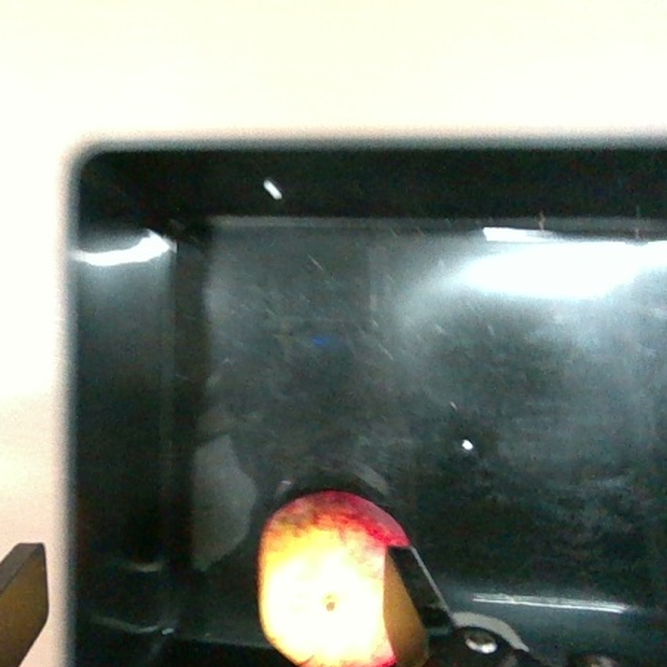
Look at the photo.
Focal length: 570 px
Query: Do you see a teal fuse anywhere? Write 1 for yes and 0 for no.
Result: 0
Query: At which pixel can you see an apple, and how far away, in millimetres?
Result: (326, 585), 225 mm
